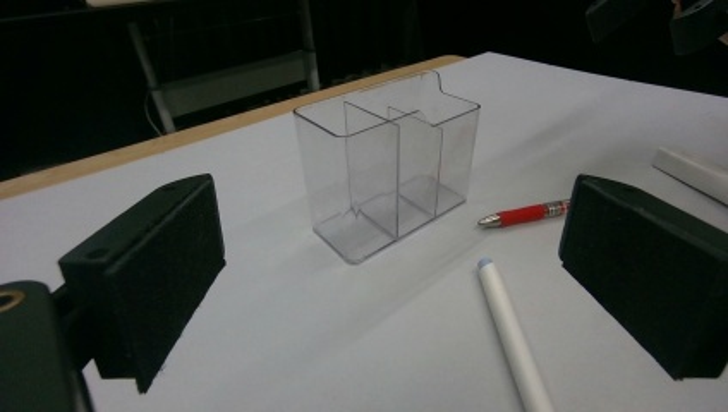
the box at (x=387, y=162) depth value (cm):
24
the spot at (x=229, y=249) camera distance (cm):
30
sensor-to-spot at (x=256, y=277) distance (cm):
27
the spot at (x=684, y=383) distance from lens (cm):
19
the spot at (x=284, y=215)/the spot at (x=212, y=261) closer to camera:
spot at (x=212, y=261)
closer: the spot at (x=270, y=40) or the spot at (x=333, y=122):
spot at (x=333, y=122)
